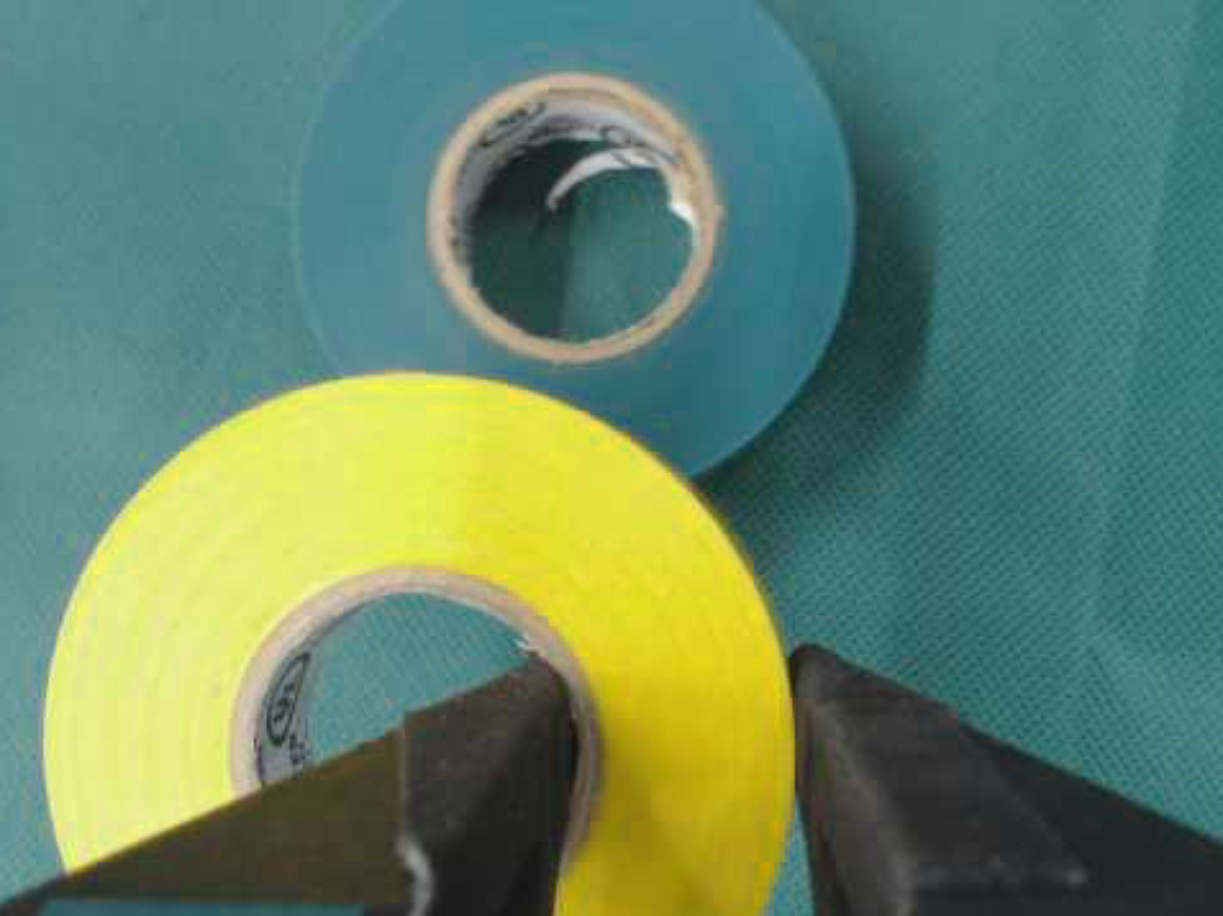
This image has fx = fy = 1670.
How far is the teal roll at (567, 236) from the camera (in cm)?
21.7
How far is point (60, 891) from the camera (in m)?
0.089
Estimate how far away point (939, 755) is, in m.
0.117
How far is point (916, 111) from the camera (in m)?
0.230
